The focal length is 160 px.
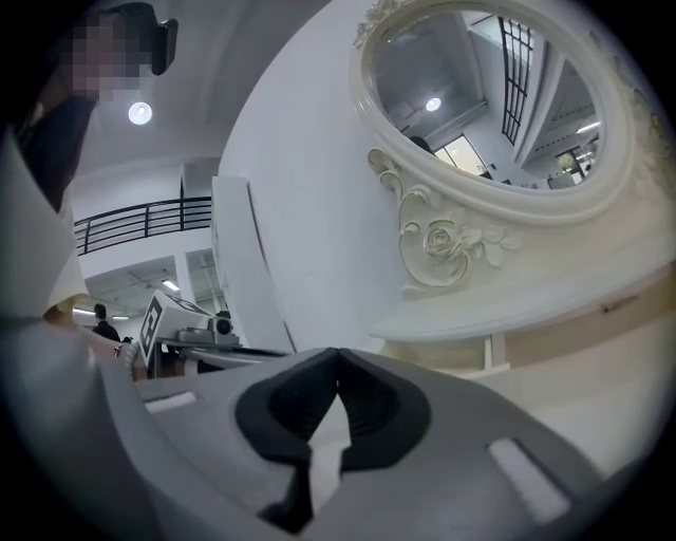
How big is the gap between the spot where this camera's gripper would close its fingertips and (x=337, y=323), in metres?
0.47

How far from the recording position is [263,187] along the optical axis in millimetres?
823

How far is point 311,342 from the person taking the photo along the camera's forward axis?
0.74 meters

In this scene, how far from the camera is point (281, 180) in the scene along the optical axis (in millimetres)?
664

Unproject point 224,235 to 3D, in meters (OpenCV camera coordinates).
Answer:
(-0.697, -0.212, 0.834)

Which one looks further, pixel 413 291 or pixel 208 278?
pixel 208 278

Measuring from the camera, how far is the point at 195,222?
2470 mm

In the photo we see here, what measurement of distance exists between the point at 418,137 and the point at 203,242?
11.156 feet

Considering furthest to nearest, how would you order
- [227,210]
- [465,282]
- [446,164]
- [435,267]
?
[227,210] → [435,267] → [465,282] → [446,164]

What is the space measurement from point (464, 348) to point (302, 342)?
2.628 ft

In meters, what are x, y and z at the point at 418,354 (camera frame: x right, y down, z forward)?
(0.108, 0.115, 0.189)

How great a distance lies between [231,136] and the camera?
142.5 centimetres

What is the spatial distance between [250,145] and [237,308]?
1164mm

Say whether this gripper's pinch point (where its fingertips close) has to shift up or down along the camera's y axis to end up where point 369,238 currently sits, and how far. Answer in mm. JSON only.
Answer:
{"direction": "up", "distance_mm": 134}

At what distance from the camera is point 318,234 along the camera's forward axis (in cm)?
54.3

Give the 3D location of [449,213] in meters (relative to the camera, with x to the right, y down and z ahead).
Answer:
(0.183, -0.093, 0.226)

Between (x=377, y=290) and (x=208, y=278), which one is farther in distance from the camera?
(x=208, y=278)

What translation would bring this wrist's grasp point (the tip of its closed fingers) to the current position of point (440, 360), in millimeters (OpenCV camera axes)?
(136, 62, 59)

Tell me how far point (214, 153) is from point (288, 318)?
446.5 cm

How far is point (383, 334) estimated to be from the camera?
0.21 m

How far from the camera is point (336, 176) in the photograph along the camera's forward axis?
0.43 metres

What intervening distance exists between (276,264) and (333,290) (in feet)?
1.52

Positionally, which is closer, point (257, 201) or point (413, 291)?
point (413, 291)

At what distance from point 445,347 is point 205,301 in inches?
214.14

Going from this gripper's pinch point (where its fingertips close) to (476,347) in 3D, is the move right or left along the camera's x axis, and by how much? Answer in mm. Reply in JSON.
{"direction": "right", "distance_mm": 162}

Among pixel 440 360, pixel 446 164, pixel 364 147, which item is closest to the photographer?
pixel 440 360

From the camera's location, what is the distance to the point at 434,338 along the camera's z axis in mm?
156
